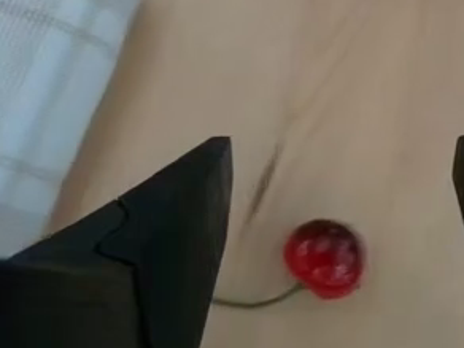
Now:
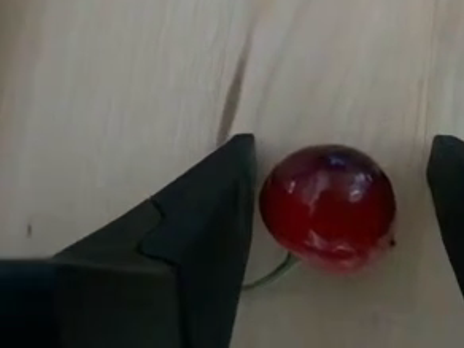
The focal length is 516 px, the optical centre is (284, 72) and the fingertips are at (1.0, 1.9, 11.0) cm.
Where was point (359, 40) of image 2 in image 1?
[350, 158]
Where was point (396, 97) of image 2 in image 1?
[371, 196]
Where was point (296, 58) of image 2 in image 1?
[309, 161]
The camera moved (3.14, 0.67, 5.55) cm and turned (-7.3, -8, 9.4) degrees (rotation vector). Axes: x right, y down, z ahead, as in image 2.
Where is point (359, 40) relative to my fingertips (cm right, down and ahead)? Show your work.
In image 1: (350, 158)
Lens distortion: small
Without the rotation = (350, 158) rotated by (7.3, 8, -9.4) degrees = (432, 75)
Shift in x = 432 − 359 = 73 px
Pixels from centre = 432 − 284 = 148 px
Depth = (focal length × move right − pixels from centre × move ahead) ÷ shift = (516 × 3.14 − 148 × 5.55) ÷ 73 = (1620.24 − 821.4) ÷ 73 = 798.84 ÷ 73 = 10.9 cm
Right of the camera = (x − centre x) × depth ÷ focal length = (359 − 284) × 10.9 ÷ 516 = 1.6 cm
Down from the camera = (y − centre y) × depth ÷ focal length = (40 − 72) × 10.9 ÷ 516 = -0.7 cm
From the fingertips = (right, down, depth) − fingertips = (1.6, -0.7, 10.9) − (1.0, 1.9, 11.0) = (0.6, -2.6, -0.1) cm
Is that point where the fingertips would close? no
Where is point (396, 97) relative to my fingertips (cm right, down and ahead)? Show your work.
In image 1: (371, 196)
Lens distortion: small
Without the rotation = (371, 196) rotated by (7.3, 8, -9.4) degrees = (459, 110)
Shift in x = 459 − 396 = 63 px
Pixels from centre = 459 − 284 = 175 px
Depth = (focal length × move right − pixels from centre × move ahead) ÷ shift = (516 × 3.14 − 175 × 5.55) ÷ 63 = (1620.24 − 971.25) ÷ 63 = 648.99 ÷ 63 = 10.3 cm
Right of the camera = (x − centre x) × depth ÷ focal length = (396 − 284) × 10.3 ÷ 516 = 2.2 cm
Down from the camera = (y − centre y) × depth ÷ focal length = (97 − 72) × 10.3 ÷ 516 = 0.5 cm
From the fingertips = (right, down, depth) − fingertips = (2.2, 0.5, 10.3) − (1.0, 1.9, 11.0) = (1.2, -1.4, -0.7) cm
Is that point where the fingertips would close? maybe
